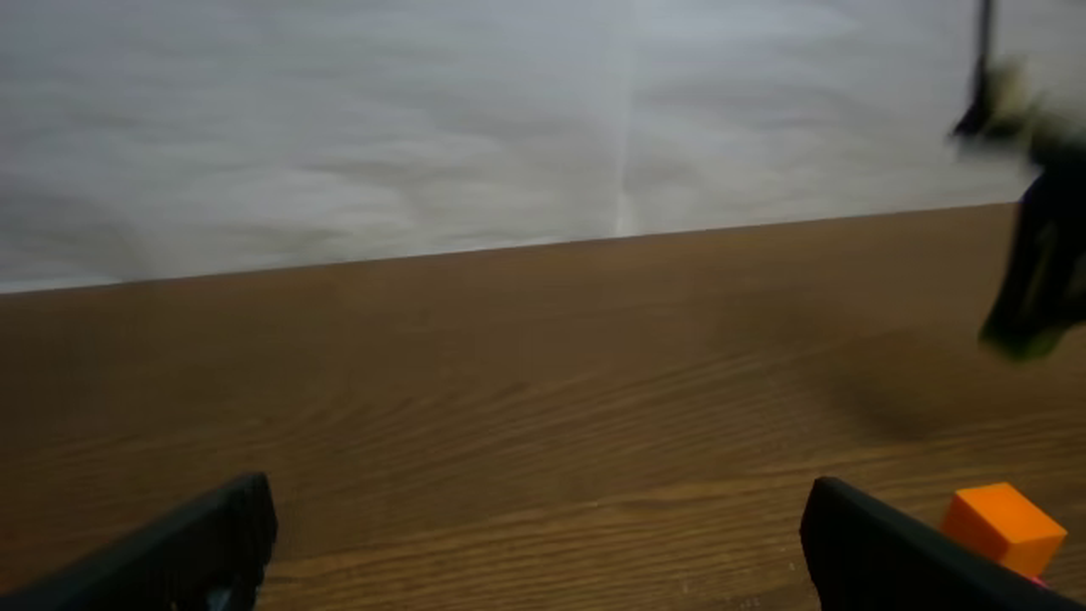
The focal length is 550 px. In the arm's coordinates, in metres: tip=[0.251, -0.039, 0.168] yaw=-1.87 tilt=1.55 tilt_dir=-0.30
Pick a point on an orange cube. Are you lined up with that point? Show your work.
Orange cube: pixel (1005, 525)
Where the gripper would land if lowered straight down: below the image
Error right in the image ≈ 0.183 m
Error up in the image ≈ 0.095 m
Image right, in the arm's axes = (cos(yaw), sin(yaw)) = (cos(-1.87), sin(-1.87)) = (-0.295, -0.956)
Image up, in the arm's axes = (-sin(yaw), cos(yaw)) = (0.956, -0.295)
Move = error right × image right + error up × image up = 0.183 × (-0.295, -0.956) + 0.095 × (0.956, -0.295) = (0.037, -0.203) m
Goal = tip + move = (0.251, -0.039) + (0.037, -0.203) = (0.288, -0.242) m
Length of the move = √(0.037² + (-0.203)²) = 0.206 m
Lined up (within 0.02 m)? 0.206 ≥ 0.02, so no
